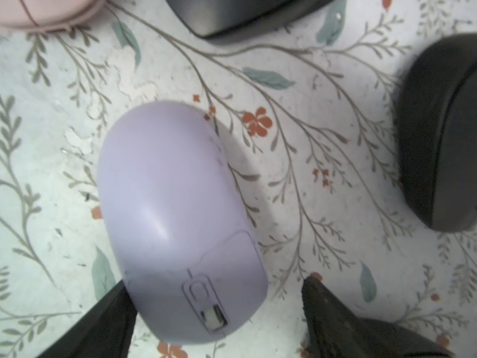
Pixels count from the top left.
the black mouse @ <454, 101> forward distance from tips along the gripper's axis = 0.04 meters.
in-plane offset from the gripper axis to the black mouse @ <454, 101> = Right 0.11 meters / up 0.08 meters.
